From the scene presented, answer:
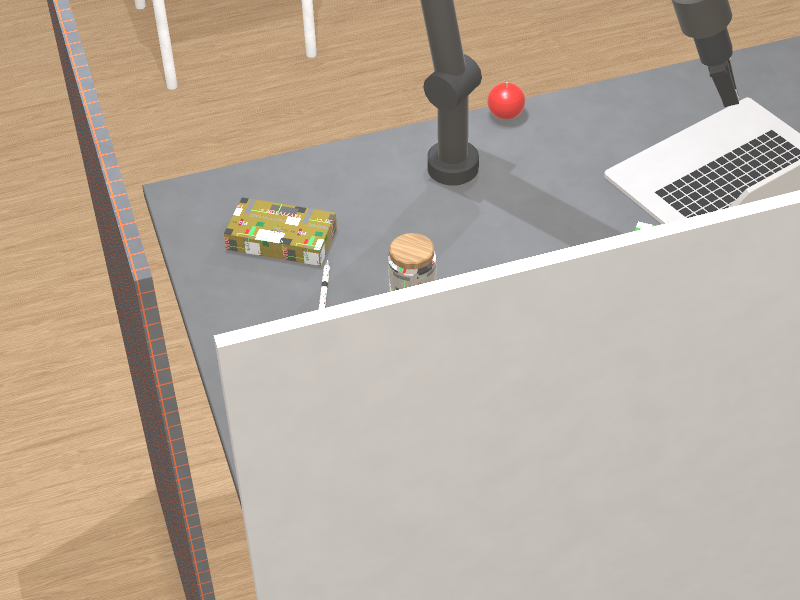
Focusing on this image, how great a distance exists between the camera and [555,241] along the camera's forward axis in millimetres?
2537

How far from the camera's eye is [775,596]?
2642 millimetres

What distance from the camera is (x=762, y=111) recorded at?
2729 mm

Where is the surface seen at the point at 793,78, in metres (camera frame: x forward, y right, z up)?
(2.809, 0.696, 0.392)

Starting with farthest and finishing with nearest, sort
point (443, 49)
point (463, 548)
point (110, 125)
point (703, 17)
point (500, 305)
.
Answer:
point (110, 125)
point (443, 49)
point (463, 548)
point (703, 17)
point (500, 305)

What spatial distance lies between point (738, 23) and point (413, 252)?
2.217 metres

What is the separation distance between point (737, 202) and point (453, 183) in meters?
0.495

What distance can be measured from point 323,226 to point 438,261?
0.191 meters

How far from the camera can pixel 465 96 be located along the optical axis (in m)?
2.518

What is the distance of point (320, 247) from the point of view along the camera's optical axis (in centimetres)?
248.9

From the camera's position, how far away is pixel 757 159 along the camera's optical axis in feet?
8.668

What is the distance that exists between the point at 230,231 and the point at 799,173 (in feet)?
2.917

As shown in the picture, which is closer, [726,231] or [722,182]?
[726,231]

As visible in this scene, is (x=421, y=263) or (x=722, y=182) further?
(x=722, y=182)

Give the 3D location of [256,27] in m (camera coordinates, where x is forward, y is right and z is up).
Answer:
(4.316, -0.390, 0.741)

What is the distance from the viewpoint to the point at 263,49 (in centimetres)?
424.6

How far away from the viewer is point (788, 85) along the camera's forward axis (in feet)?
9.172
